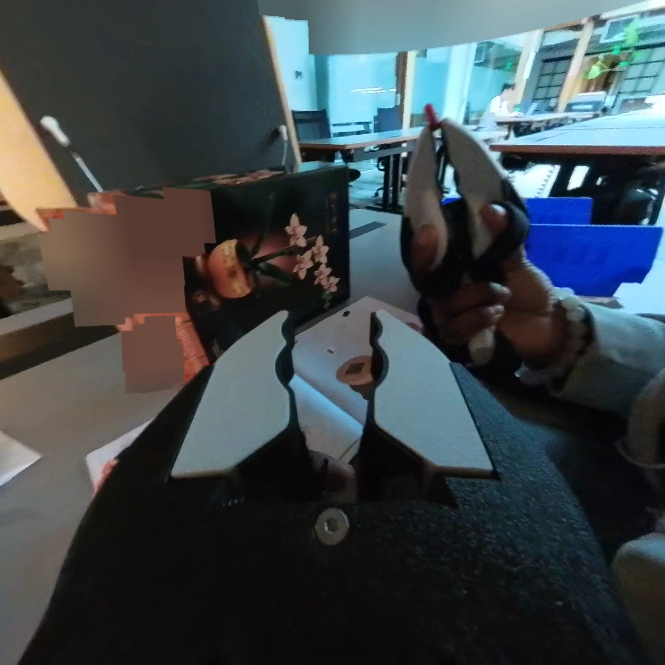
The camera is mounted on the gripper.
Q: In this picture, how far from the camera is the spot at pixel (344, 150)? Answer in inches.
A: 91.7 inches
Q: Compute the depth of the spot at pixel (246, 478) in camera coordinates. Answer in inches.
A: 2.5 inches
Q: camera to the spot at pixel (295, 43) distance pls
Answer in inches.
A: 169.3 inches
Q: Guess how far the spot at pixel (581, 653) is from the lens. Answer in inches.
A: 1.4 inches
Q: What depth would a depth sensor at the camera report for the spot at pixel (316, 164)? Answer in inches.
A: 13.9 inches
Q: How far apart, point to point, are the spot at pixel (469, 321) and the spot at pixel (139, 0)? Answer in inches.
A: 17.3 inches
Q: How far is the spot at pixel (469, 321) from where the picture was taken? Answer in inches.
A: 7.3 inches
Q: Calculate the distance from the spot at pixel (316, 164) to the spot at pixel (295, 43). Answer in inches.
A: 229.3 inches
